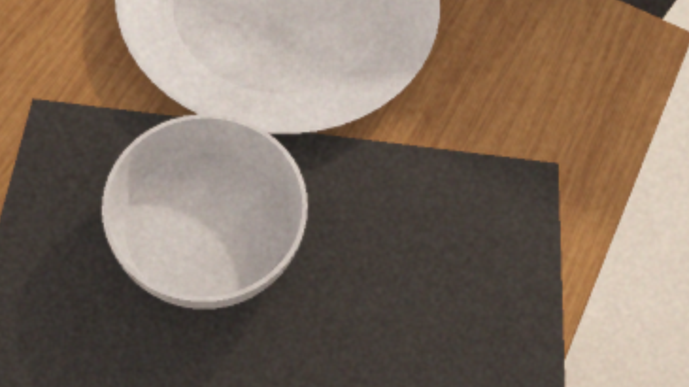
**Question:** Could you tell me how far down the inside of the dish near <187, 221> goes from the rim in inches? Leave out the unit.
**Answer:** 1.3

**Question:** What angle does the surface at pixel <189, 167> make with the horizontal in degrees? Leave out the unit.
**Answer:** 0

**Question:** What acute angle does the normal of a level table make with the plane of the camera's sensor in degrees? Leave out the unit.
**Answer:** 64

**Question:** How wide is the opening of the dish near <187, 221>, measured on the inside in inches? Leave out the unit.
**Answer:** 4.6

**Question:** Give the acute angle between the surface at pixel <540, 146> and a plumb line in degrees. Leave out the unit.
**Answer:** 90

